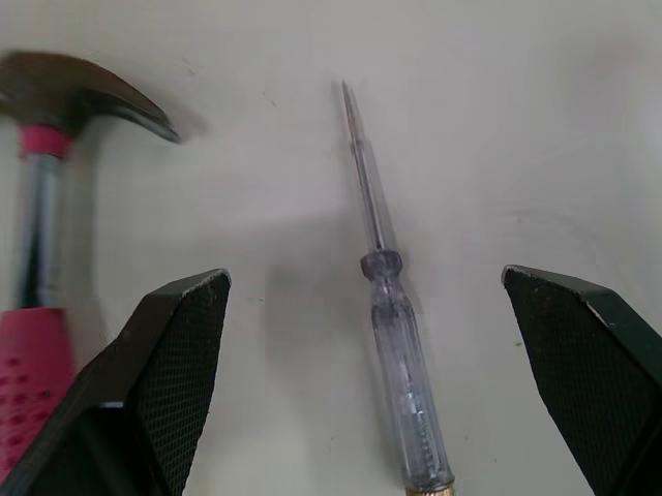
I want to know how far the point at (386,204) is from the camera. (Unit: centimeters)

It's 13.0 cm away.

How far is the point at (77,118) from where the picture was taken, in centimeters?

Approximately 12.2 cm.

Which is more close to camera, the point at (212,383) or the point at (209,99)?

the point at (212,383)

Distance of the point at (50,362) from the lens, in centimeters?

It's roughly 10.5 cm from the lens.

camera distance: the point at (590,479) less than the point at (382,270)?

yes

